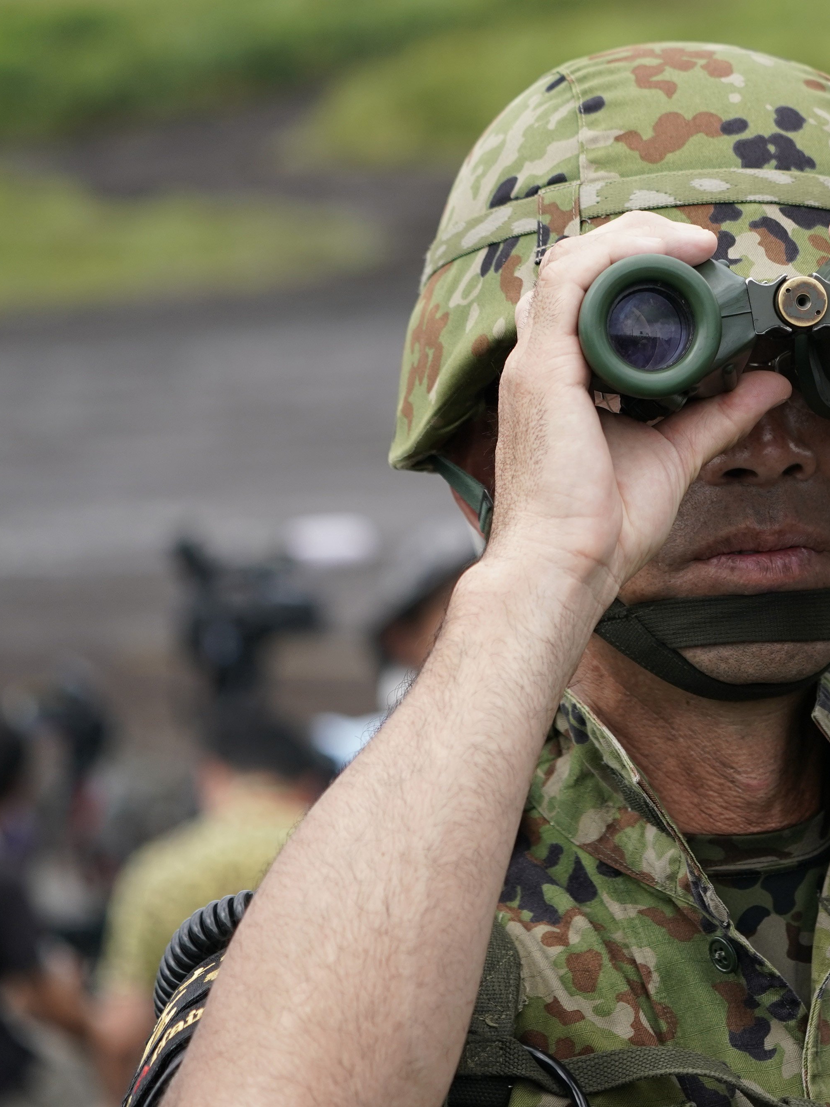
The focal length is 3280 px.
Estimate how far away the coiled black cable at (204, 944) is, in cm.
376.0
